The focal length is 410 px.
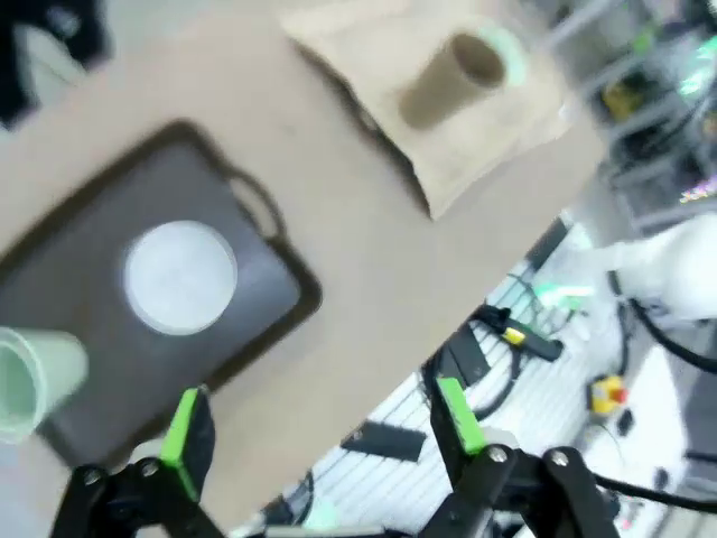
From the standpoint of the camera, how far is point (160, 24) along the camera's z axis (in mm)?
1248

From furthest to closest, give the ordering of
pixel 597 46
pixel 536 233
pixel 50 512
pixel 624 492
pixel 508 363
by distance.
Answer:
pixel 597 46, pixel 508 363, pixel 536 233, pixel 624 492, pixel 50 512

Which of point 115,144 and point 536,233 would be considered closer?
point 115,144

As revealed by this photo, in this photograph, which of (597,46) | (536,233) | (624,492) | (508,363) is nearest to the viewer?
(624,492)

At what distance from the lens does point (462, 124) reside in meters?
0.589

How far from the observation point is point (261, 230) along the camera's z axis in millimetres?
476

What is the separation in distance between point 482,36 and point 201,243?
1.354 ft

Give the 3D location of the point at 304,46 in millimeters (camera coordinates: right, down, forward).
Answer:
(-66, -333, 518)

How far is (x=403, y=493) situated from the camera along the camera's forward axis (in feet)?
2.206

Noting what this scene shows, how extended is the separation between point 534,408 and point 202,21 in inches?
37.25

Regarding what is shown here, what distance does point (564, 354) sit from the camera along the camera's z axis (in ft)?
2.713

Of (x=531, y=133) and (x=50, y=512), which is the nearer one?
(x=50, y=512)

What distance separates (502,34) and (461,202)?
378 mm

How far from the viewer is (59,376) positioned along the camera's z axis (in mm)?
297

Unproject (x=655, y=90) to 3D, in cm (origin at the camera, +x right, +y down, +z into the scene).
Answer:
(189.4, -116.3, 180.8)

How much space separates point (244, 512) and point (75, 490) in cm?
44.9

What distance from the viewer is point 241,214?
1.541 ft

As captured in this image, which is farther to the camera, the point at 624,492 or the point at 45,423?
the point at 624,492

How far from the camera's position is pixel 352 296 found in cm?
51.7

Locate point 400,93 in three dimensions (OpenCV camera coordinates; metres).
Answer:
(0.074, -0.271, 0.554)

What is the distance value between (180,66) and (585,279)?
0.812 metres

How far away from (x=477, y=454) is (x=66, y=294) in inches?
18.50

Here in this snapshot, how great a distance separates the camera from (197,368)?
1.450ft
